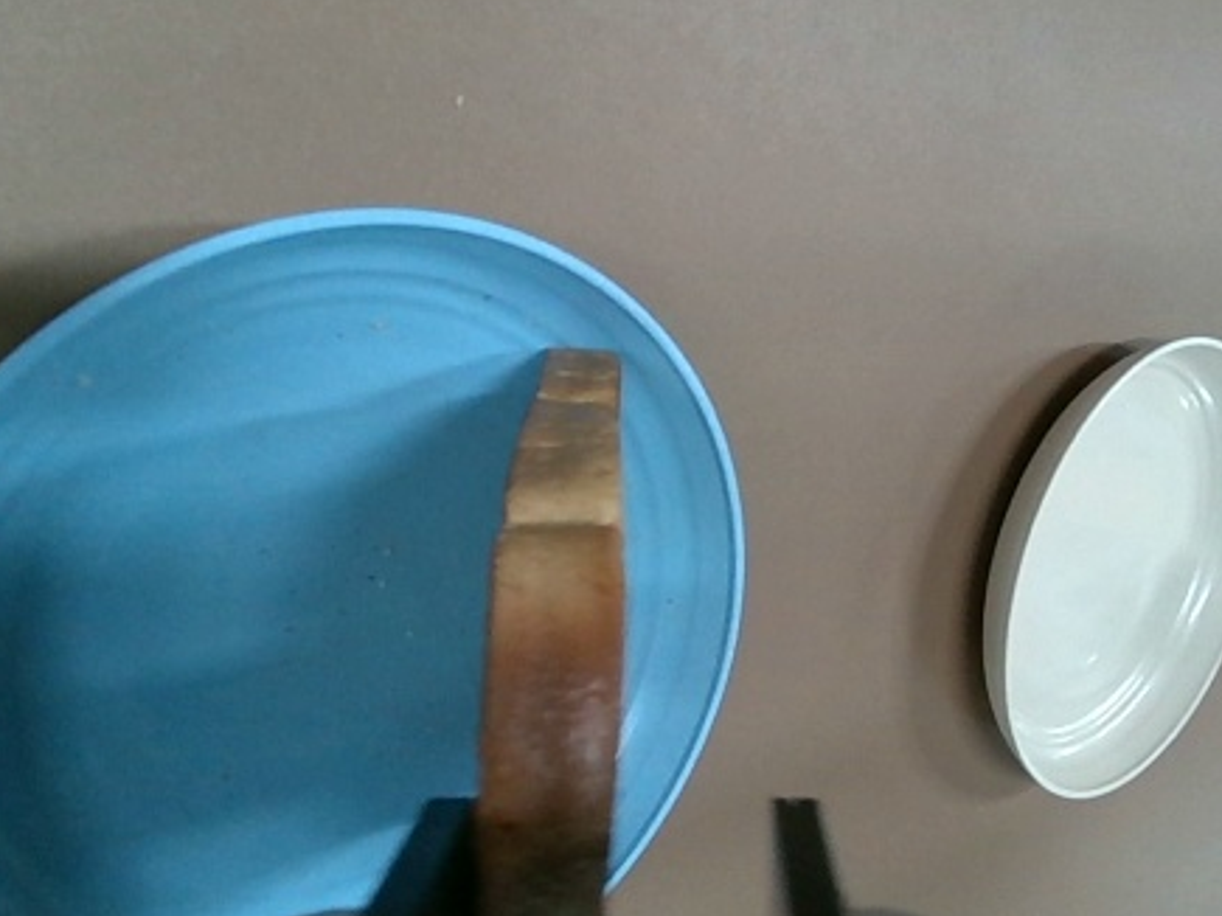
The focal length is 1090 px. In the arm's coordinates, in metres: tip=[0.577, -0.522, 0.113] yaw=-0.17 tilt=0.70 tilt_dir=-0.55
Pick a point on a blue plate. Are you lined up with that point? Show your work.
Blue plate: pixel (150, 692)
Going straight down, the gripper lands at: (343, 602)
Gap right in the picture ≈ -0.043 m
Gap up in the picture ≈ -0.006 m
Picture right, in the arm's axes = (cos(yaw), sin(yaw)) = (cos(-0.17), sin(-0.17)) = (0.986, -0.169)
Picture up, in the arm's axes = (-sin(yaw), cos(yaw)) = (0.169, 0.986)
Move = gap right × picture right + gap up × picture up = -0.043 × (0.986, -0.169) + (-0.006) × (0.169, 0.986) = (-0.043, 0.001) m
New position = tip + move = (0.577, -0.522) + (-0.043, 0.001) = (0.534, -0.521) m
Length of the move = √((-0.043)² + 0.001²) = 0.043 m
Lined up (within 0.02 m)? 0.043 ≥ 0.02, so no
